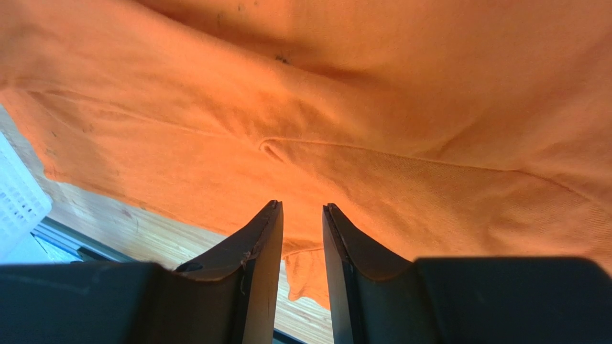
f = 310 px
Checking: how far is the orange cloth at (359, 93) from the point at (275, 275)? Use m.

About 0.099 m.

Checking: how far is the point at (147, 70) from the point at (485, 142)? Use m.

About 0.226 m.

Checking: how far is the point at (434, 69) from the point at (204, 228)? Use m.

About 0.265 m.

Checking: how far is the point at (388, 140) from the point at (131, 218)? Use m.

About 0.358 m.

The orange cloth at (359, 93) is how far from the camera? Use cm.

About 16.0 cm.

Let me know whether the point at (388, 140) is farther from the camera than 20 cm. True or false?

False.

